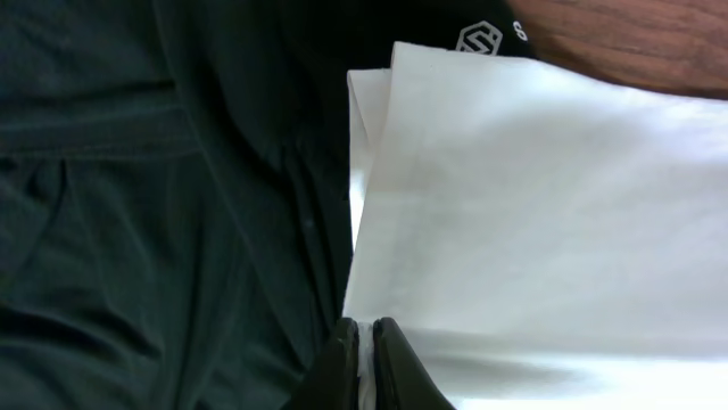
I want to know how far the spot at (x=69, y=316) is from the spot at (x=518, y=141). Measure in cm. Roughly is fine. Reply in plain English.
The spot at (x=69, y=316) and the spot at (x=518, y=141) are 25 centimetres apart.
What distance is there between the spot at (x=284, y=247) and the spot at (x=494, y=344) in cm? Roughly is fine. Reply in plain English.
The vector from the spot at (x=284, y=247) to the spot at (x=494, y=344) has a length of 10 centimetres.
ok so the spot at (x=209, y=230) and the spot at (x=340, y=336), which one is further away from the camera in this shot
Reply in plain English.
Out of the spot at (x=209, y=230) and the spot at (x=340, y=336), the one further from the camera is the spot at (x=209, y=230).
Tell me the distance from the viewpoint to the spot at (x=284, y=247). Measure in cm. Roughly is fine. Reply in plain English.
In this image, the depth of the spot at (x=284, y=247) is roughly 17 centimetres.
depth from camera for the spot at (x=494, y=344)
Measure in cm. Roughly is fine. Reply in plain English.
Looking through the camera, the spot at (x=494, y=344) is about 17 centimetres away.
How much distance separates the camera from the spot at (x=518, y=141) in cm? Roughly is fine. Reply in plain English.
The scene depth at the spot at (x=518, y=141) is 16 centimetres.
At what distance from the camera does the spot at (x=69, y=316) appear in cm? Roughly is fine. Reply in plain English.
The spot at (x=69, y=316) has a depth from the camera of 20 centimetres.
